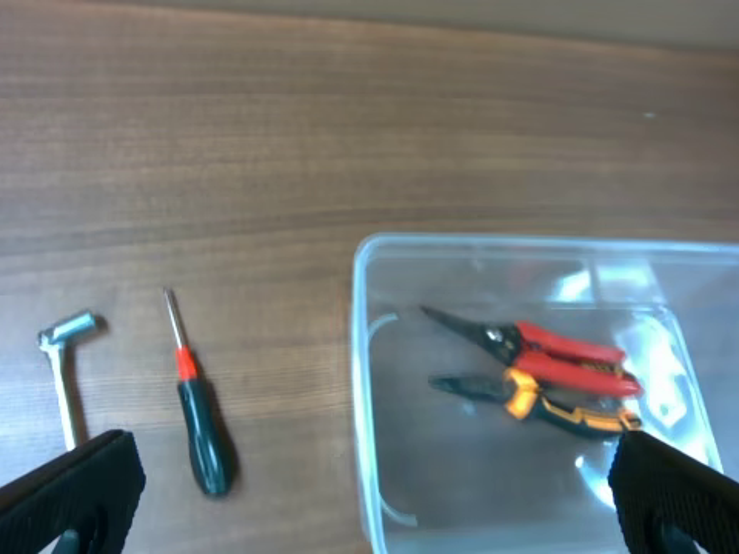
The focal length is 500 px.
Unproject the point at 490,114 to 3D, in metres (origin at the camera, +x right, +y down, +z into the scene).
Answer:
(0.119, -0.159, 0.488)

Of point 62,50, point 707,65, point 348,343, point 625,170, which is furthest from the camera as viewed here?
point 707,65

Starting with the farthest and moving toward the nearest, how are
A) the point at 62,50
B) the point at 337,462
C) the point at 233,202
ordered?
the point at 62,50, the point at 233,202, the point at 337,462

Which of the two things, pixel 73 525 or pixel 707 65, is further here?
pixel 707 65

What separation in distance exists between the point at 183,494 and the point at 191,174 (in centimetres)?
23.8

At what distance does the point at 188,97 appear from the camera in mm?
432

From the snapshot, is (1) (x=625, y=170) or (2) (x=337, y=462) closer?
(2) (x=337, y=462)

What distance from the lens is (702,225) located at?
48.3 centimetres

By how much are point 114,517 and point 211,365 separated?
0.270 m

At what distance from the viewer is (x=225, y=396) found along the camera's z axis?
34.3cm

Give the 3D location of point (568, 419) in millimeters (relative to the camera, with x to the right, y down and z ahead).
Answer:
(145, 103, 357)

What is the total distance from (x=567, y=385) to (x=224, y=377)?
9.80 inches

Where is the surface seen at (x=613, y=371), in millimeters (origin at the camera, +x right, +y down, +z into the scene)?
(193, 75, 388)

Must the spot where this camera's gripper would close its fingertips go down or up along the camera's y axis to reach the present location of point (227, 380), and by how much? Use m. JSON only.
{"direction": "down", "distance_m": 0.038}

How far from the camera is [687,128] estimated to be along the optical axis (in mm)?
534

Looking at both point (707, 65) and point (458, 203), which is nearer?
point (458, 203)

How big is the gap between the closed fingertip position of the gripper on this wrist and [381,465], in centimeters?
26.5

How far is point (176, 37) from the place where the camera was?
455 millimetres

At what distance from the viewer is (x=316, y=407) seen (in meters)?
0.350

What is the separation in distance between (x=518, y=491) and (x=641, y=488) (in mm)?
298

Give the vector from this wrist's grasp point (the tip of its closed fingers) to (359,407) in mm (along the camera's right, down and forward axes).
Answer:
(-6, 34, 165)

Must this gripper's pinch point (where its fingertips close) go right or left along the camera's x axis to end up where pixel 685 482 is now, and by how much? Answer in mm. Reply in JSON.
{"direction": "right", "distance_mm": 46}

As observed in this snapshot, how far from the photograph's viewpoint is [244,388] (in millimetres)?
347

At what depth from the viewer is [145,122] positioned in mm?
415

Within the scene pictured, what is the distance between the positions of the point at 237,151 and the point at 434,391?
252 mm

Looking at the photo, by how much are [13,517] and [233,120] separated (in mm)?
407

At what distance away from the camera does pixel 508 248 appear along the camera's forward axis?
0.316 m
